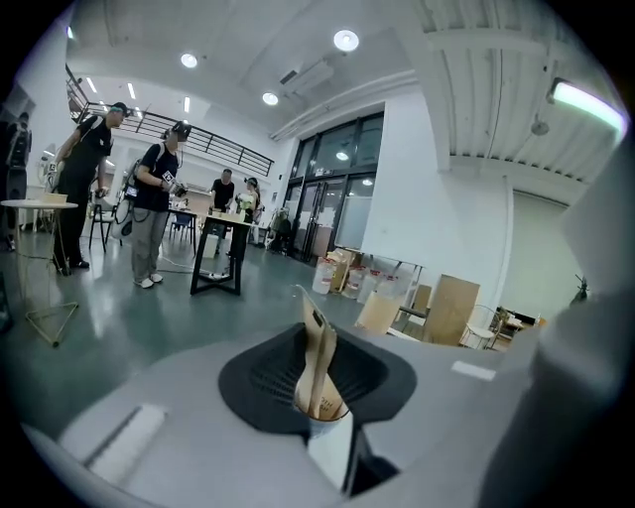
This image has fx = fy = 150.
<question>At what distance from the camera does the surface at x=215, y=167 appear in meters? Roughly is fine.</question>
<answer>Roughly 4.4 m from the viewpoint.</answer>
<question>Please determine whether the surface at x=223, y=144 is closer to the camera than the surface at x=340, y=251. Reply YES or NO.</question>
<answer>NO</answer>
<question>In this picture, how far from the camera is the surface at x=318, y=279 in meters? Roughly is fine.</question>
<answer>It's 2.2 m away.</answer>
<question>From this vantage point, how far off is the surface at x=307, y=174 in meters? Roughly is fine.</question>
<answer>It's 4.7 m away.</answer>
<question>Work out how far the surface at x=223, y=144 is from the surface at x=402, y=195. Use meters. Roughly is fine.</question>
<answer>Estimated: 6.0 m.</answer>
<question>how far apart the surface at x=374, y=248 and the surface at x=307, y=174
Use meters. Roughly is fine.</question>
<answer>Straight line: 3.6 m.</answer>
